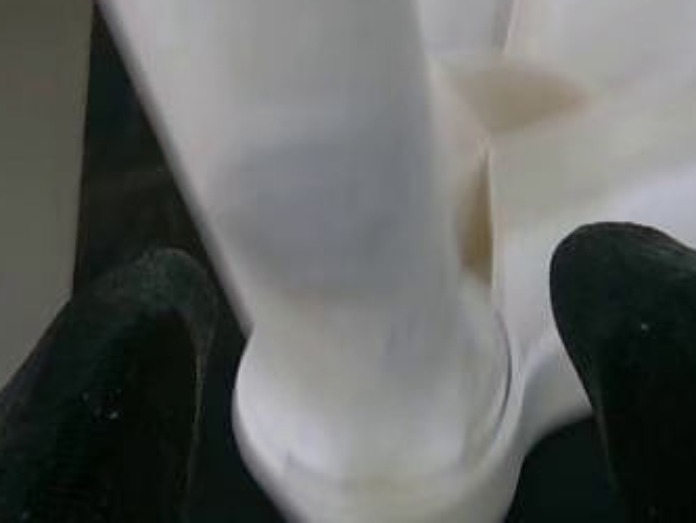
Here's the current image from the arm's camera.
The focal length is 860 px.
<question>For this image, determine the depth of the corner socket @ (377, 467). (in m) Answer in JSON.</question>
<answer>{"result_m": 0.156}</answer>
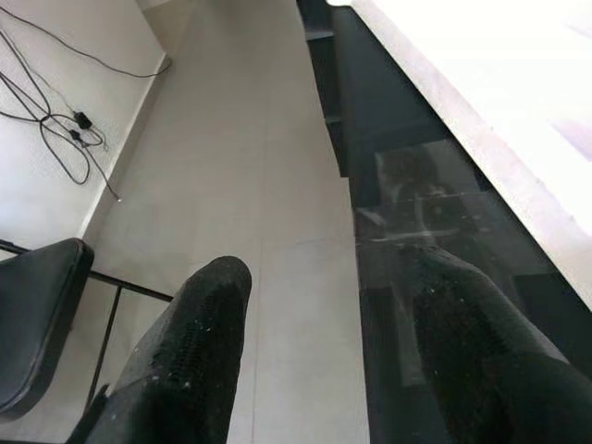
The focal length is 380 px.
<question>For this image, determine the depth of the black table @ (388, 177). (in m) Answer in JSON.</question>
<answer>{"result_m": 0.270}</answer>
